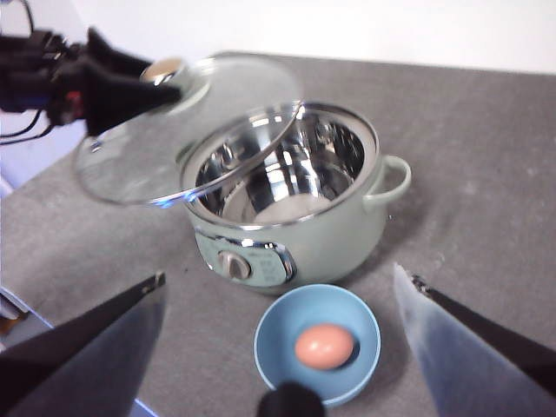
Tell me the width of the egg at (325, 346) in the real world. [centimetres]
6

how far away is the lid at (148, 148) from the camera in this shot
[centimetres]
44

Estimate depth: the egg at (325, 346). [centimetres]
38

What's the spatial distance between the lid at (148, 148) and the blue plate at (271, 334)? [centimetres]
24

